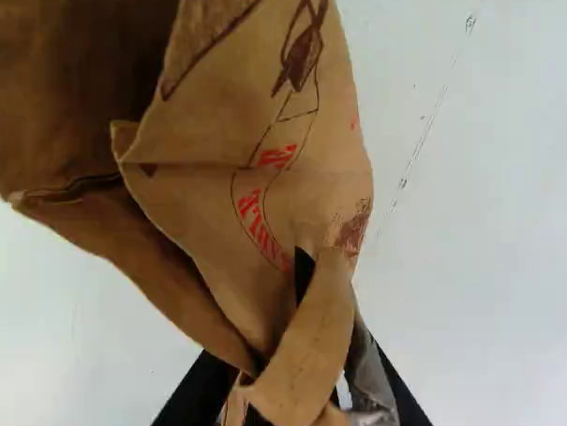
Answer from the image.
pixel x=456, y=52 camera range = 40 cm
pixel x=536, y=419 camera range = 48 cm
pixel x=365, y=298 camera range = 47 cm
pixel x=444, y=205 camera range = 44 cm
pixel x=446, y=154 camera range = 42 cm
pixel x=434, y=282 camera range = 46 cm
